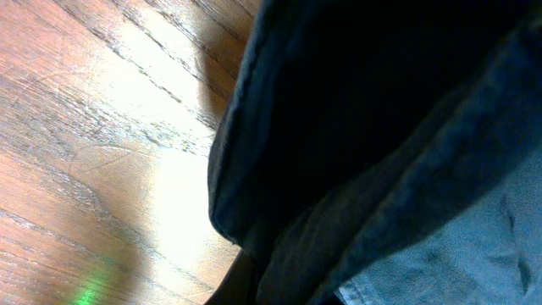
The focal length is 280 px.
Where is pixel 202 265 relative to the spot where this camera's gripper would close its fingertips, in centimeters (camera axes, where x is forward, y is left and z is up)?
(2.8, 3.1, -1.7)

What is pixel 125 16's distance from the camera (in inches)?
2.79

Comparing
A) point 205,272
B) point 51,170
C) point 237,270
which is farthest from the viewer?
point 205,272

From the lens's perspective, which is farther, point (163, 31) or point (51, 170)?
point (51, 170)

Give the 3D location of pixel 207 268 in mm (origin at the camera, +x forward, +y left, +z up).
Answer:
(125, 30, -53)

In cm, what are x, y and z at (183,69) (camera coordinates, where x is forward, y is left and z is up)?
(7.8, 2.6, 2.4)

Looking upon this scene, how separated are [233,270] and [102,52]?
0.224 feet

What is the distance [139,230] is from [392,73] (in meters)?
0.107

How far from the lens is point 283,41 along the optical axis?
6.7 cm

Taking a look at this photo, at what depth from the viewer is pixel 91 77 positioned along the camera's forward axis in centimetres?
7.8

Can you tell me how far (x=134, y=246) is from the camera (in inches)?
4.54

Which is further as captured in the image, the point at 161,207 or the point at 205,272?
the point at 205,272

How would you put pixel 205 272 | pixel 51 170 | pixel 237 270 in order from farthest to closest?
pixel 205 272 → pixel 51 170 → pixel 237 270

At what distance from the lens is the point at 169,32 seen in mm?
73

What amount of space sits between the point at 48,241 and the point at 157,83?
0.087 m

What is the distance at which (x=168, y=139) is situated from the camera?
0.090 metres

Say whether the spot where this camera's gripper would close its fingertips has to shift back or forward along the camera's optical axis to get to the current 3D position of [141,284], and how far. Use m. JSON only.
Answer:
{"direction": "forward", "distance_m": 0.034}

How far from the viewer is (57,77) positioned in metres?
0.078

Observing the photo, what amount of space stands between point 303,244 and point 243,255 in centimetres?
1.7

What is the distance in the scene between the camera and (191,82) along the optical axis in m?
0.080

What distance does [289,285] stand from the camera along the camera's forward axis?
63mm

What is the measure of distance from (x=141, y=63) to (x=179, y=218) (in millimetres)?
60

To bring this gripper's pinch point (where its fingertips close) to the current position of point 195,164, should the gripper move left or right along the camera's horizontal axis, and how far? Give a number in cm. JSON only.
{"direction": "left", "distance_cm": 2.6}

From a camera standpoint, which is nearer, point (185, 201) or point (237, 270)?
point (237, 270)

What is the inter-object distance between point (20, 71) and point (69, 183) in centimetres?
3.9

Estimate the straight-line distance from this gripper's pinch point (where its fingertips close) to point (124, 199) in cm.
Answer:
5.8

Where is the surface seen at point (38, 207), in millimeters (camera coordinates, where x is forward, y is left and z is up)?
(102, 88, -21)
